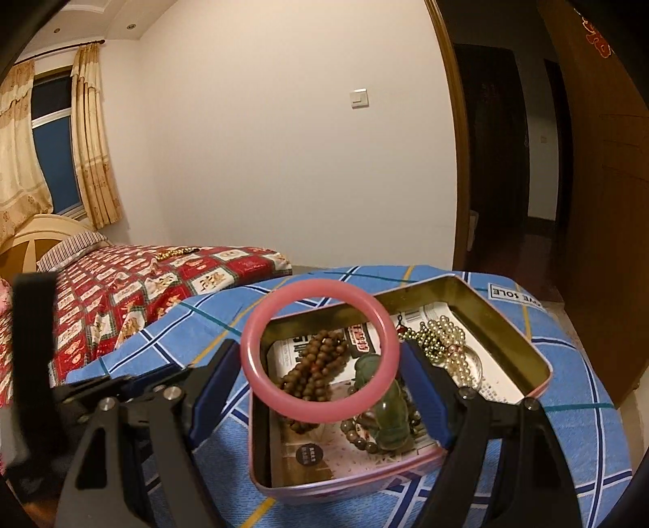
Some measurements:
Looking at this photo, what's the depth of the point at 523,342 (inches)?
Roughly 5.2 in.

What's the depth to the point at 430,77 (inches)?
Roughly 30.3 in.

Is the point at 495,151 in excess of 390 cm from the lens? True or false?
False.

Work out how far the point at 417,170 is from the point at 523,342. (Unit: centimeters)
Roughly 111.5 cm.

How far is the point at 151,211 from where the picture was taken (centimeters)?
Roughly 191.5 cm.

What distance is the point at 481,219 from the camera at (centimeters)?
Roughly 228.1 cm.

